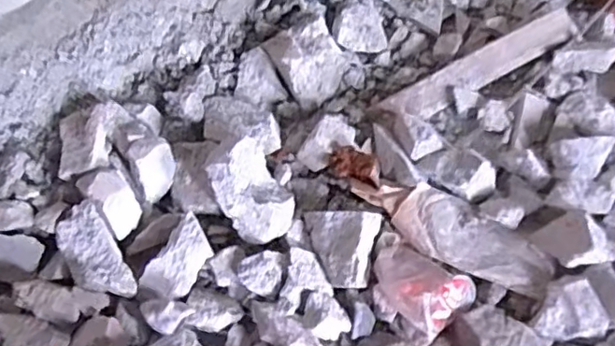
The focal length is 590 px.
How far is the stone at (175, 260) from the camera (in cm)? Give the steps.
Endpoints: (197, 219), (138, 297)
Actual size: about 9.5 cm
Size in the image = sqrt((197 - 138)^2 + (297 - 219)^2) = 98 px
Depth = focal length * actual size / size in the image = 590 * 9.5 / 98 = 57.2 cm
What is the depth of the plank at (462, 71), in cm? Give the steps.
Endpoints: (395, 111), (569, 17)
Actual size: about 23.4 cm
Size in the image = sqrt((569 - 395)^2 + (111 - 17)^2) = 198 px
Depth = focal length * actual size / size in the image = 590 * 23.4 / 198 = 69.7 cm
